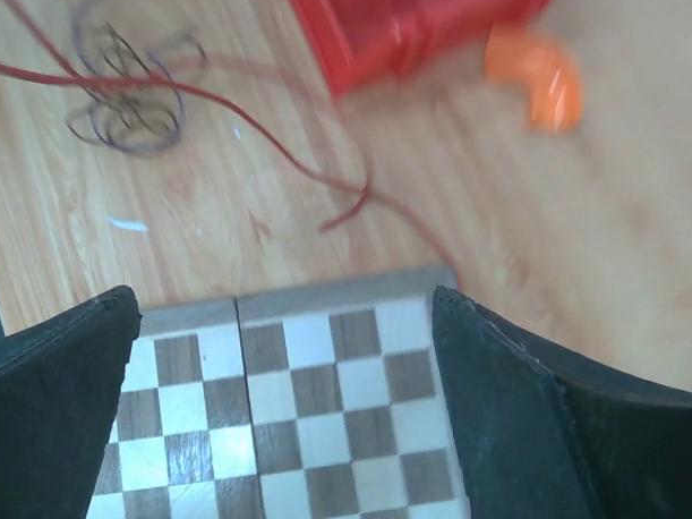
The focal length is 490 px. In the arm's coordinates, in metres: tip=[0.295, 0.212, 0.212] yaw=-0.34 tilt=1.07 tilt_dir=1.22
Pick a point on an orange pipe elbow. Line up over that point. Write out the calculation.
Orange pipe elbow: at (528, 60)
Going straight down, the gripper lands at: (292, 323)
Gap right in the image ≈ 0.170 m
Gap up in the image ≈ 0.182 m
Image right, in the arm's axes = (cos(yaw), sin(yaw)) = (cos(-0.34), sin(-0.34)) = (0.943, -0.333)
Image up, in the arm's axes = (-sin(yaw), cos(yaw)) = (0.333, 0.943)
Move = gap right × image right + gap up × image up = 0.170 × (0.943, -0.333) + 0.182 × (0.333, 0.943) = (0.221, 0.115) m
New position = tip + move = (0.295, 0.212) + (0.221, 0.115) = (0.516, 0.327) m
Length of the move = √(0.221² + 0.115²) = 0.249 m
Lined up before moving (within 0.02 m)? 0.249 ≥ 0.02, so no
